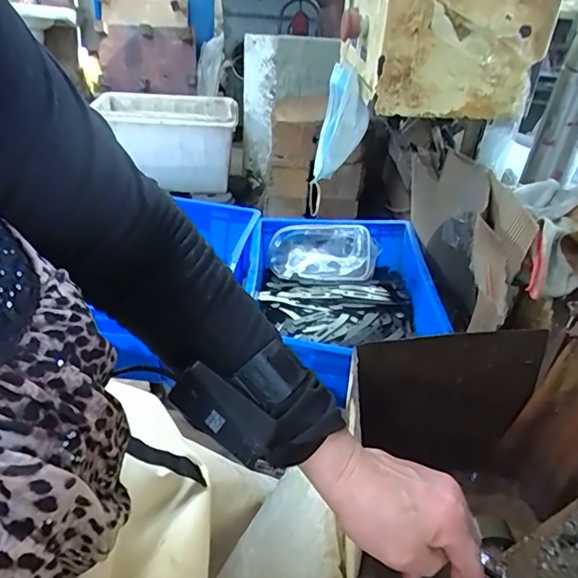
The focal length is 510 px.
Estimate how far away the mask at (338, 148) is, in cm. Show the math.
Endpoints: (345, 62), (314, 217)
Physical span ≈ 23.4 cm
Span in the image = √((345 − 314)² + (217 − 62)²) = 158 px
Distance = focal length × physical span ÷ span in the image = 510 × 23.4 ÷ 158 = 75.5 cm
